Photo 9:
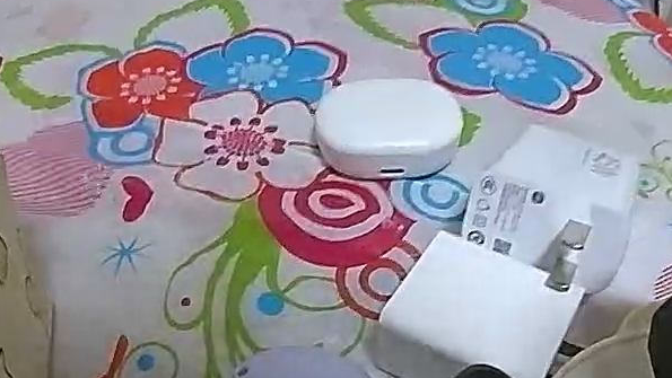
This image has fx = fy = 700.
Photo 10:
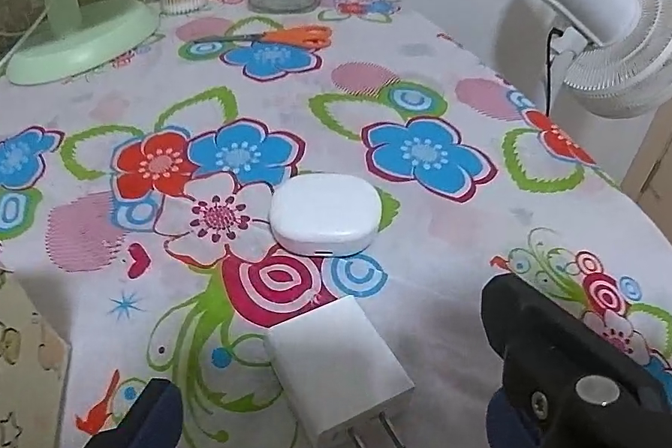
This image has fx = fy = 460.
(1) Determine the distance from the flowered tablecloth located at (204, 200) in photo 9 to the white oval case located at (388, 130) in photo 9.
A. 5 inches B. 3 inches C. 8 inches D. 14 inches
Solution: B.
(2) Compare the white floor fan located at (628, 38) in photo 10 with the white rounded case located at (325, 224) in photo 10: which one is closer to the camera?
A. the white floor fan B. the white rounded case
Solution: B.
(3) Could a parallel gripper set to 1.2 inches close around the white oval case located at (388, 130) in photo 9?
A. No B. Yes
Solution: A.
